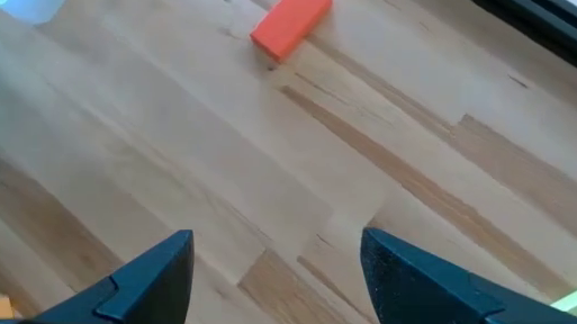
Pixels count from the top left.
shift to point the jaws at the red block near column 292, row 17:
right by 0.024 m; up by 0.074 m
the red block near column 292, row 17 axial distance ahead of gripper:
0.200 m
